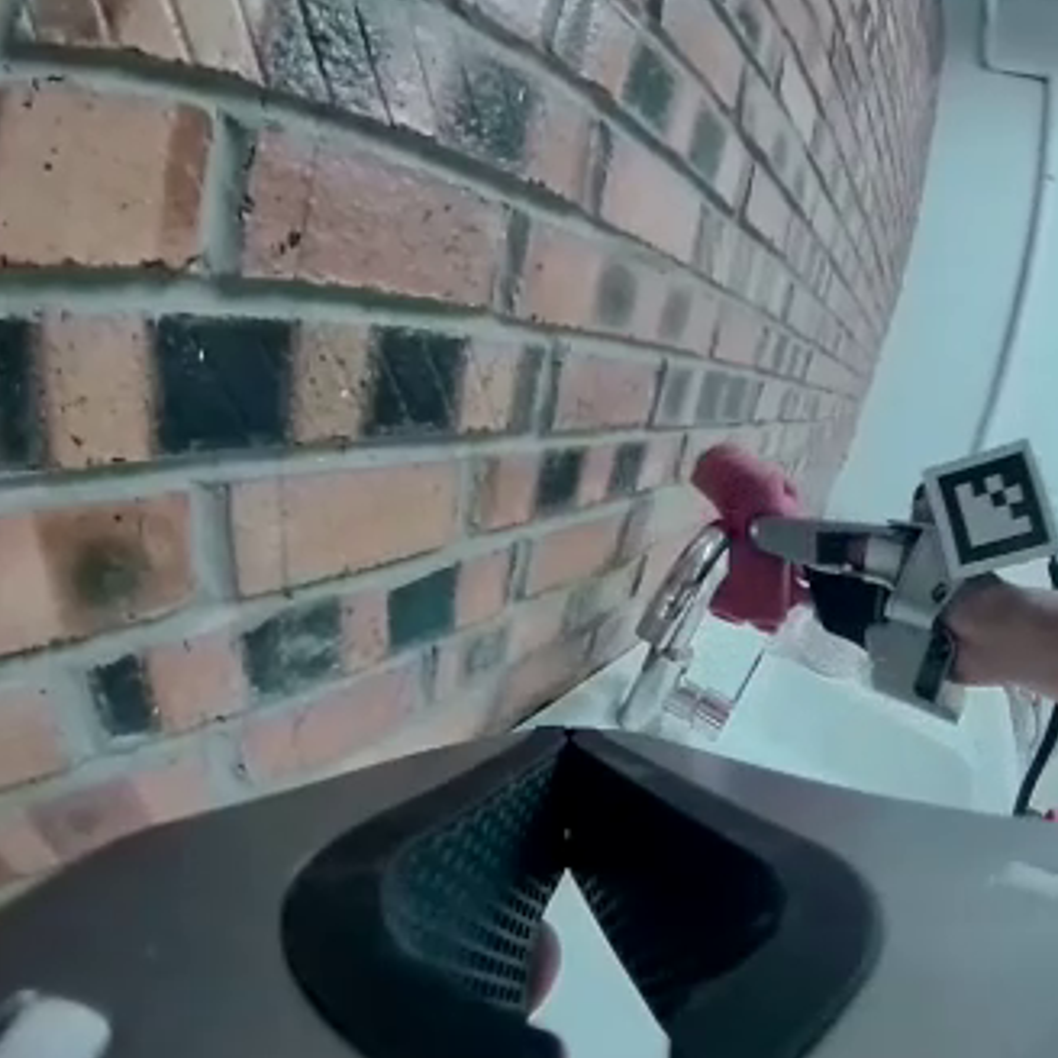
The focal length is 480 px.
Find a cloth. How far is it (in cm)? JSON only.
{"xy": [756, 595], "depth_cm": 32.9}
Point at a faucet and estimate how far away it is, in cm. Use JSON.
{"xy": [675, 608], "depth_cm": 29.7}
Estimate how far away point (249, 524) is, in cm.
16.4
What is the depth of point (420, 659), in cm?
27.0
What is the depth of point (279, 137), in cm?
11.6
